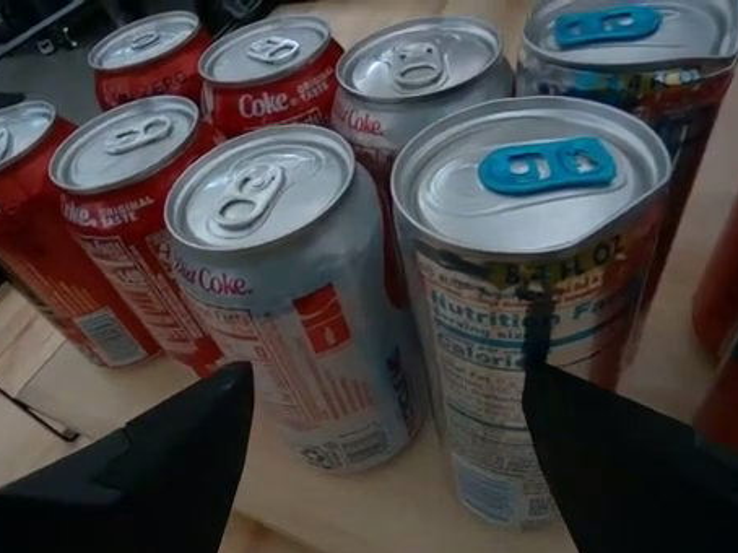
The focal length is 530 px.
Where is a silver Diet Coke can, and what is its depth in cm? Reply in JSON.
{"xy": [285, 285], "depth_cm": 13.5}
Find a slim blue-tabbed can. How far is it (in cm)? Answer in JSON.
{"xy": [535, 278], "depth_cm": 9.7}
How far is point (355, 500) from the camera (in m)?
0.216
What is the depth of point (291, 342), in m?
0.147
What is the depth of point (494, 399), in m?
0.127
